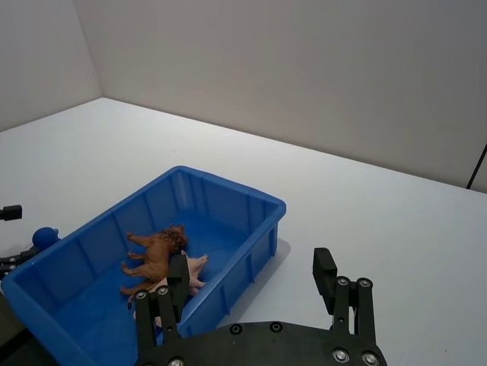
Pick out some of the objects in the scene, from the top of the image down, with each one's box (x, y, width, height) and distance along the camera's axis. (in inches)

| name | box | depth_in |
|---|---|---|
| blue plastic bin | [2, 167, 283, 199] | 12.9 |
| brown lion figurine | [120, 224, 68, 83] | 13.9 |
| blue ball | [32, 227, 28, 24] | 14.4 |
| pink pig figurine | [149, 250, 60, 77] | 13.3 |

